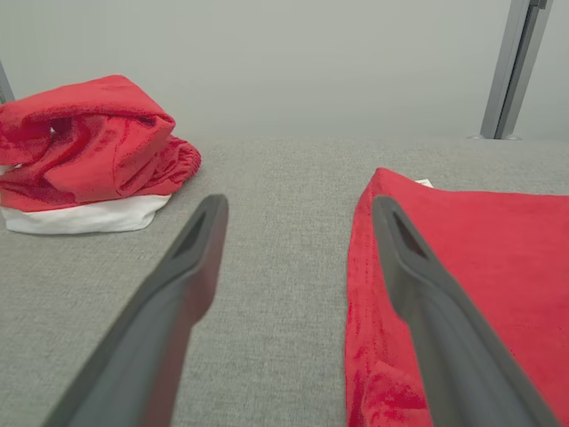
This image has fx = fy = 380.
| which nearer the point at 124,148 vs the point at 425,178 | The point at 124,148. |
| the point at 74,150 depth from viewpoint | 30 centimetres. |
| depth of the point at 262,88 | 72 centimetres. |
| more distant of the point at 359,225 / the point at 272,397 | The point at 359,225. |
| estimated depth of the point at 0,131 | 29 centimetres. |
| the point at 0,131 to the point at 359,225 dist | 28 centimetres. |
